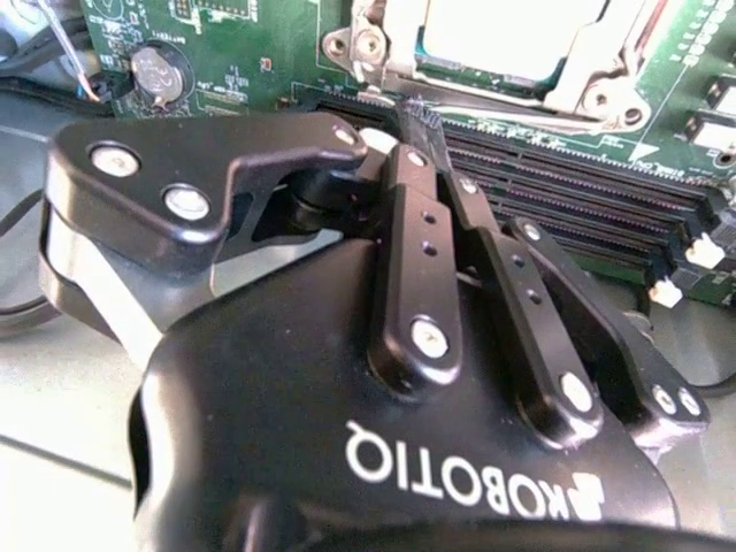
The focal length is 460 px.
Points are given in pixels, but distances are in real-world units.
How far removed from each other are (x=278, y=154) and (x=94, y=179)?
3.4 cm

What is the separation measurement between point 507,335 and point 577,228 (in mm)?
106

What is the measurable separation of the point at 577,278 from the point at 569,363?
3.7cm

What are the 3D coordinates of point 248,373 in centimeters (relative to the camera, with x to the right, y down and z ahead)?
(-1.4, 1.2, 5.4)

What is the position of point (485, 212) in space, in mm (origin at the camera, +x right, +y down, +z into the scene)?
(28, -15, 108)

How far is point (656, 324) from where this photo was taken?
0.567 ft

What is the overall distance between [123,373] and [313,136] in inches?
3.53

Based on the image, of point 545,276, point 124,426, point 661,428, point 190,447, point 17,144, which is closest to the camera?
point 190,447

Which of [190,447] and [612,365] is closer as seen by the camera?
[190,447]

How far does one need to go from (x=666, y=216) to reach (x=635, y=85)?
0.05 m

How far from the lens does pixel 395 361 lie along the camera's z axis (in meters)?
0.06

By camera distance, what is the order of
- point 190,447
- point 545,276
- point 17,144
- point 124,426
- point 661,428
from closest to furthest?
point 190,447 → point 661,428 → point 545,276 → point 124,426 → point 17,144

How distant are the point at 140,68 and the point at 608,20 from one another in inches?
6.08

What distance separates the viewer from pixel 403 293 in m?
0.07

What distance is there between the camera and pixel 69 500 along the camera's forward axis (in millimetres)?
108

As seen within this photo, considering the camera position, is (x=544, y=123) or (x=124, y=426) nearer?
(x=124, y=426)

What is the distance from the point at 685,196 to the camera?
0.475 feet

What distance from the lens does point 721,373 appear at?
0.16m

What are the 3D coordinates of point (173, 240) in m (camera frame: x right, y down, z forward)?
(-0.027, -0.005, 0.064)

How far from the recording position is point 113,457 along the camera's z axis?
0.12 metres

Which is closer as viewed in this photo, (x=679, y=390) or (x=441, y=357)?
(x=441, y=357)

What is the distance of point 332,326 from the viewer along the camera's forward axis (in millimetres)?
64

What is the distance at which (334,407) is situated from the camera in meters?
0.05
